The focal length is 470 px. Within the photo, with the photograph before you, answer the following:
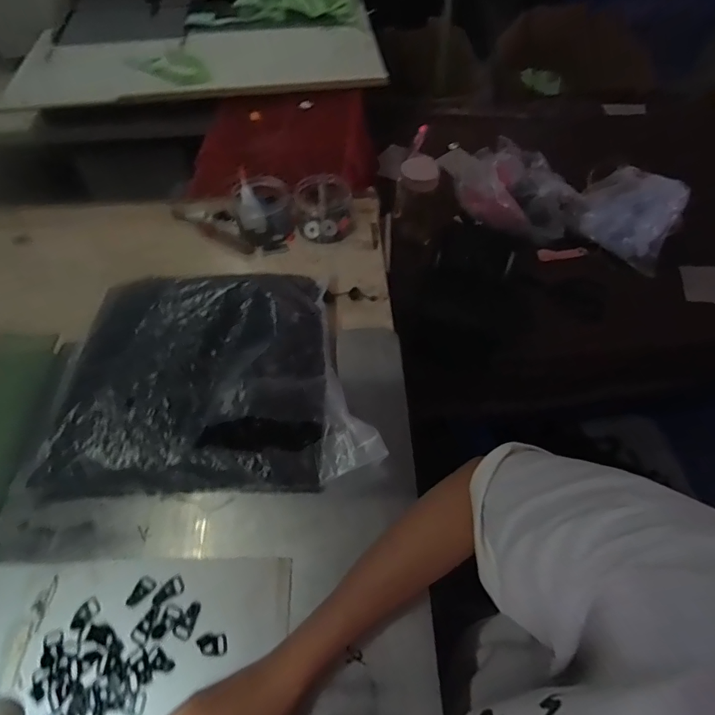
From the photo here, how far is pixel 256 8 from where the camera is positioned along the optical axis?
1.108 m

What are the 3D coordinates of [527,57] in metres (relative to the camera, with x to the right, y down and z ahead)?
(0.549, -0.969, 1.525)

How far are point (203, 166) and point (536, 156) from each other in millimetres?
649

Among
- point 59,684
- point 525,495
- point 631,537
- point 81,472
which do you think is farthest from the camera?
point 81,472

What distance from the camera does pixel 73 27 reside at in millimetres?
1108

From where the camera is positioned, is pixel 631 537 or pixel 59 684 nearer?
pixel 631 537

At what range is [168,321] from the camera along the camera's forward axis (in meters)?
0.529

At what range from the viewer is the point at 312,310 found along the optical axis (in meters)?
0.559

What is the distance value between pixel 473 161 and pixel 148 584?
93.1 centimetres

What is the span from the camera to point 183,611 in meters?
0.408

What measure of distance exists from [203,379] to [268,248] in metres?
0.261

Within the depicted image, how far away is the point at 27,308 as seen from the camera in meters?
0.619

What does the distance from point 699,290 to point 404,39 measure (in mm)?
1117

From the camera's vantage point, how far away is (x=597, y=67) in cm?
136.8

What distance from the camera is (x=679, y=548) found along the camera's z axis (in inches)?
7.99

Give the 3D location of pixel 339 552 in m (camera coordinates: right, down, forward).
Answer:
(-0.017, 0.184, 0.447)

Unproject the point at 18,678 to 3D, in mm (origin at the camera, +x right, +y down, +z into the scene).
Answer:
(-270, 256, 378)

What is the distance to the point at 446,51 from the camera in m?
1.376

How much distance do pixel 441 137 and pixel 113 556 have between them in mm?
1101

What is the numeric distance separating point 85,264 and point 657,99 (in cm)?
131.3

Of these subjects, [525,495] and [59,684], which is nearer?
[525,495]

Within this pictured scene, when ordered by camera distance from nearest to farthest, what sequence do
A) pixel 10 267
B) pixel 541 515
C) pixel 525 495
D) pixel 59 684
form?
pixel 541 515
pixel 525 495
pixel 59 684
pixel 10 267

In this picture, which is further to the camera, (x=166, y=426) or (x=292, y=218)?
(x=292, y=218)
